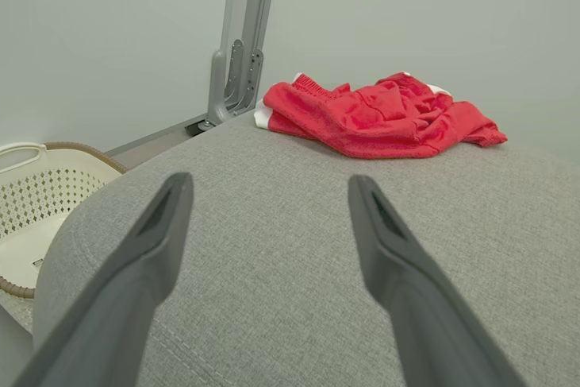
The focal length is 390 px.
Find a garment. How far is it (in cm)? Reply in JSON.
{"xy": [397, 119], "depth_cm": 38.0}
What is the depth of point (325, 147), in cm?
38.8
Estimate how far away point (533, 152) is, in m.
0.459
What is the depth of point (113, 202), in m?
0.311
